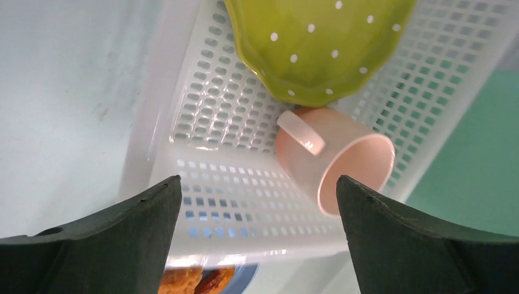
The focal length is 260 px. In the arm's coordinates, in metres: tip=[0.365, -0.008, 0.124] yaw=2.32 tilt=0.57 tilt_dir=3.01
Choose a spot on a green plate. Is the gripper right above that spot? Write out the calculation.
Green plate: pixel (316, 45)
Going straight down, the gripper lands at: (204, 113)
Gap right in the picture ≈ 0.107 m
Gap up in the picture ≈ 0.052 m
Picture right, in the arm's axes = (cos(yaw), sin(yaw)) = (cos(2.32), sin(2.32)) = (-0.681, 0.732)
Picture up, in the arm's axes = (-sin(yaw), cos(yaw)) = (-0.732, -0.681)
Move = gap right × picture right + gap up × picture up = 0.107 × (-0.681, 0.732) + 0.052 × (-0.732, -0.681) = (-0.111, 0.043) m
Target = tip + move = (0.365, -0.008) + (-0.111, 0.043) = (0.254, 0.035) m
Distance to move = √((-0.111)² + 0.043²) = 0.119 m
Lined up (within 0.02 m)? 0.119 ≥ 0.02, so no
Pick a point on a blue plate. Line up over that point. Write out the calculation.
Blue plate: pixel (240, 275)
Going straight down, the gripper lands at: (204, 113)
Gap right in the picture ≈ 0.019 m
Gap up in the picture ≈ -0.238 m
Picture right, in the arm's axes = (cos(yaw), sin(yaw)) = (cos(2.32), sin(2.32)) = (-0.681, 0.732)
Picture up, in the arm's axes = (-sin(yaw), cos(yaw)) = (-0.732, -0.681)
Move = gap right × picture right + gap up × picture up = 0.019 × (-0.681, 0.732) + (-0.238) × (-0.732, -0.681) = (0.161, 0.176) m
Target = tip + move = (0.365, -0.008) + (0.161, 0.176) = (0.526, 0.168) m
Distance to move = √(0.161² + 0.176²) = 0.239 m
Lined up already (within 0.02 m)? 0.239 ≥ 0.02, so no
